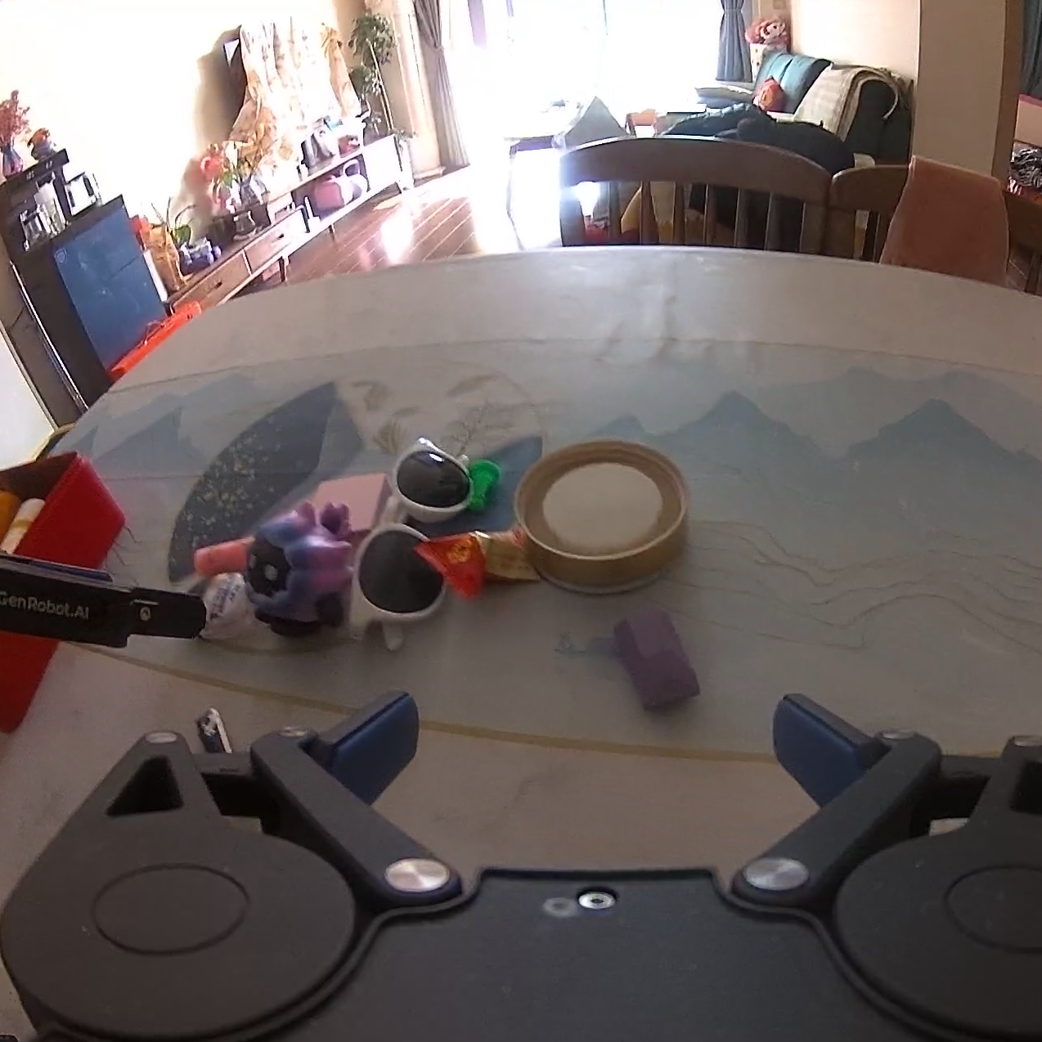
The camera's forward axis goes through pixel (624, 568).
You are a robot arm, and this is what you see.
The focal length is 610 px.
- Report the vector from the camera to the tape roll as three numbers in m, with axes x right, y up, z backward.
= (0.002, 0.019, -0.266)
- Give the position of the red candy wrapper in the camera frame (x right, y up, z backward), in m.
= (-0.051, -0.001, -0.252)
